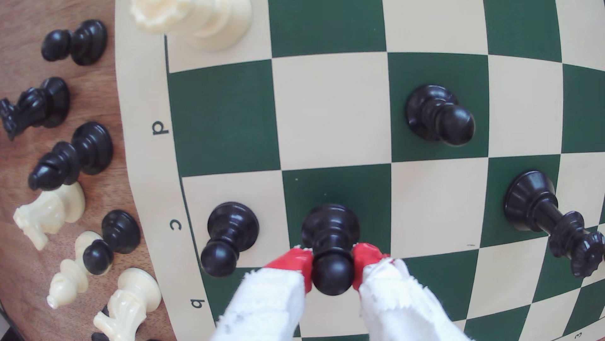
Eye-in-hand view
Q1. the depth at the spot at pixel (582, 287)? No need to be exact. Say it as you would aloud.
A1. One hundred fifty-two millimetres.

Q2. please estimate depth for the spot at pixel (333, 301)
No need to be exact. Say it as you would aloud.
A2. One hundred forty-eight millimetres.

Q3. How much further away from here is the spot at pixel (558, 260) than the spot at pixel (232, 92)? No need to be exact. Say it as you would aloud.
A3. Twenty-two millimetres.

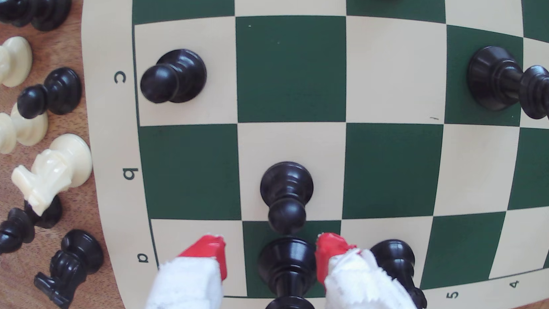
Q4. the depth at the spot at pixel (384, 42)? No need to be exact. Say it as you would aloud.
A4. One hundred thirty-two millimetres.

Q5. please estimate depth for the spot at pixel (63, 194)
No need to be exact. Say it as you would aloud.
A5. One hundred fifty-three millimetres.

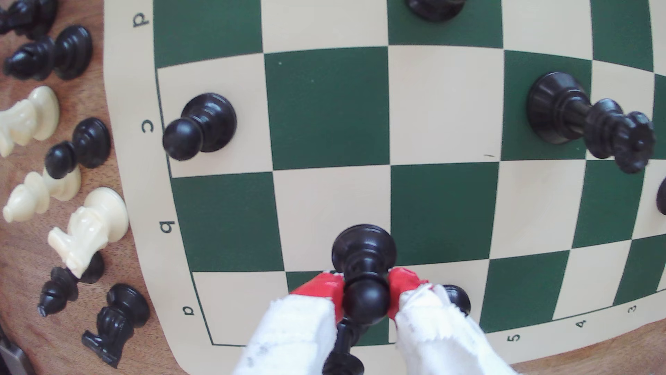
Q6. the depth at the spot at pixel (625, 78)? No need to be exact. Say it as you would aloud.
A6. One hundred twenty-three millimetres.

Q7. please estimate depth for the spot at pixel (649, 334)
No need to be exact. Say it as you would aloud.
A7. One hundred seventy-seven millimetres.

